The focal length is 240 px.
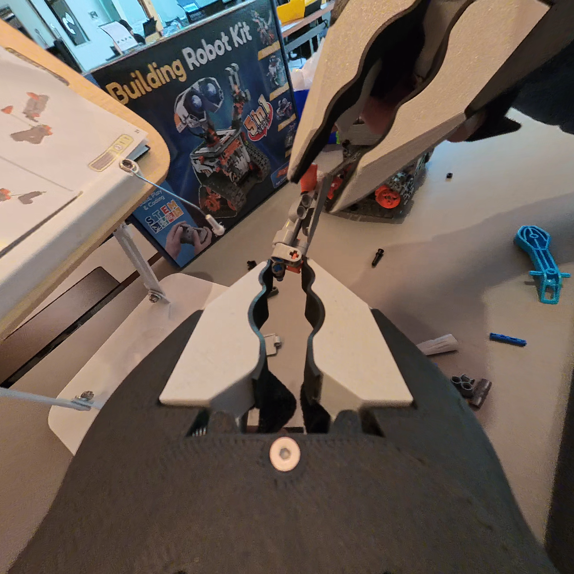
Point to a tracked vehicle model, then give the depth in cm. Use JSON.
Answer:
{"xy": [388, 195], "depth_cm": 32.5}

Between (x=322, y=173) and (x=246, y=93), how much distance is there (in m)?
0.290

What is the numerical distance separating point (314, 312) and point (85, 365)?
1.141 ft

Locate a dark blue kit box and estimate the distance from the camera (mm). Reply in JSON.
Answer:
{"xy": [217, 124], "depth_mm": 326}

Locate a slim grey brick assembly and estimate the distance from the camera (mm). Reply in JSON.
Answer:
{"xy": [294, 230], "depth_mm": 132}

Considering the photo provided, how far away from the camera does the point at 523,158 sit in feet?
1.122

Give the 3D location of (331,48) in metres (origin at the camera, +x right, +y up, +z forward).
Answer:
(0.020, 0.105, 0.106)

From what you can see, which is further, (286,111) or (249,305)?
(286,111)

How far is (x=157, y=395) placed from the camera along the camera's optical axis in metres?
0.064

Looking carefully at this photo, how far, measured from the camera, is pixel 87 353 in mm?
319

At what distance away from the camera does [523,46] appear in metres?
0.090

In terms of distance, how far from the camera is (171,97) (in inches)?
11.00

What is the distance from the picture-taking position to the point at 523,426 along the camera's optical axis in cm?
17.5

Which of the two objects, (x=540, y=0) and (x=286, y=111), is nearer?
(x=540, y=0)

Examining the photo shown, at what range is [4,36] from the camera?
0.197 m

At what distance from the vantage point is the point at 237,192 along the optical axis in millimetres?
391

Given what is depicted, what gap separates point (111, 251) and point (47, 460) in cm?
34.2

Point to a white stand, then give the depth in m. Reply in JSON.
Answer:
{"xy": [124, 341], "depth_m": 0.310}

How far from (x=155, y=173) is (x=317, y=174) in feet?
0.546

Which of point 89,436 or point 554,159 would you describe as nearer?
point 89,436

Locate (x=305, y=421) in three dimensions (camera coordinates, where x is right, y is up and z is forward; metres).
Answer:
(0.016, -0.117, 0.211)
